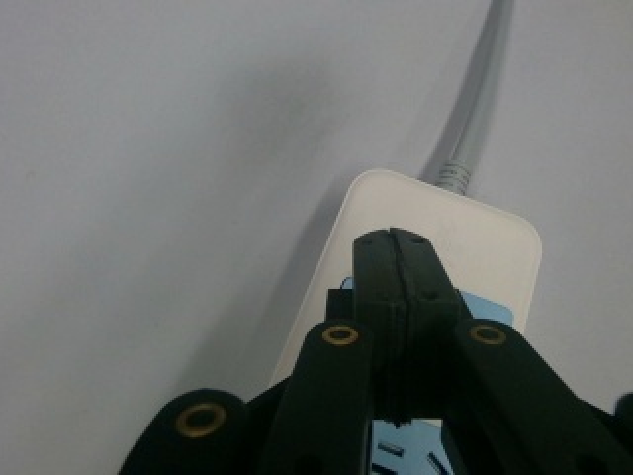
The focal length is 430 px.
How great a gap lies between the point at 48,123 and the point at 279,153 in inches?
4.06

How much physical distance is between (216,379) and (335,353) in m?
0.109

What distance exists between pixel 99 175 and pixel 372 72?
12.9cm

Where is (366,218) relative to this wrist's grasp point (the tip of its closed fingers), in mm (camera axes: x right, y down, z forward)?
(-1, -14, 35)

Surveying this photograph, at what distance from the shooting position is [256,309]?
169 mm

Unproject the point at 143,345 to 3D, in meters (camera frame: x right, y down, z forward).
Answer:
(-0.065, 0.041, 0.168)

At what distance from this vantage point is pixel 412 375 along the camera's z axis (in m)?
0.079

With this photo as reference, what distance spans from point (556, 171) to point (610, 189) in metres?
0.024

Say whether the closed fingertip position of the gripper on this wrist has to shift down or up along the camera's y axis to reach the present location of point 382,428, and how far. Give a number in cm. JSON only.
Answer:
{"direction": "down", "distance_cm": 5.0}

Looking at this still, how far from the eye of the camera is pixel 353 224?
14.7 cm

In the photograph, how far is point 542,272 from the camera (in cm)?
16.8

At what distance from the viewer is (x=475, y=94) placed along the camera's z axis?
193 millimetres

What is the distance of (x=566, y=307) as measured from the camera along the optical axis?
6.42 inches

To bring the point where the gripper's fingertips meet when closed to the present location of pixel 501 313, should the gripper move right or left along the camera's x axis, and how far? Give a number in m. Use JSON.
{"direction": "right", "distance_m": 0.042}

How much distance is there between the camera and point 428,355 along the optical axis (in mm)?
79

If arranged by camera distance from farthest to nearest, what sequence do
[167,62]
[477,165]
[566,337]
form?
[167,62] > [477,165] > [566,337]

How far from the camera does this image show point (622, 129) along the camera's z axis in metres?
0.184

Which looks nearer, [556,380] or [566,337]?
[556,380]

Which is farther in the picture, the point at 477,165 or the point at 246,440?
the point at 477,165

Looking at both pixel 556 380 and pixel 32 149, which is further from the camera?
pixel 32 149

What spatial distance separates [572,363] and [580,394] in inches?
0.46

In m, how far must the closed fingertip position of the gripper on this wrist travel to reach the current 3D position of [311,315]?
0.038

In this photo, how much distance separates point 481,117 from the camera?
18.9 cm

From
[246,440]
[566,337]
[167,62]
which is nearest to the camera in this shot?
[246,440]

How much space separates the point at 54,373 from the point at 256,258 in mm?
85

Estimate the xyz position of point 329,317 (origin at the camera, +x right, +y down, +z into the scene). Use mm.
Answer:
(3, 17, 89)

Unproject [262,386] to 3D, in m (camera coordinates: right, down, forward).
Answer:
(-0.020, 0.055, 0.161)
